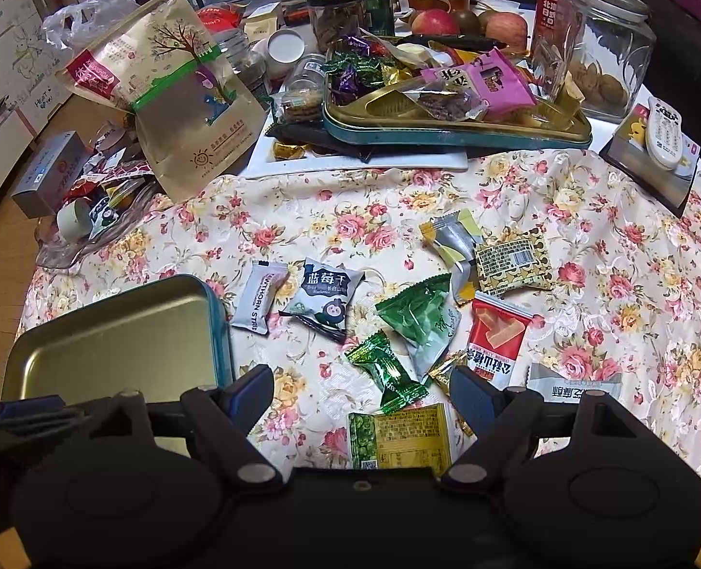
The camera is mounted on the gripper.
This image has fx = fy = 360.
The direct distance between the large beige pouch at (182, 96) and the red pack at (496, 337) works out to 37.3 centimetres.
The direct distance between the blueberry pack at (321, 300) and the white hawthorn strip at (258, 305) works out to 5.4 centimetres.
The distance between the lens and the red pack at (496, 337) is 23.8 centimetres.
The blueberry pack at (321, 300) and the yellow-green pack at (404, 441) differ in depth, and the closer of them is the yellow-green pack.
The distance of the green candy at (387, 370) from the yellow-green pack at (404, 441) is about 4.9 centimetres.
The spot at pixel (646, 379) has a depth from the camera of 20.3 centimetres.
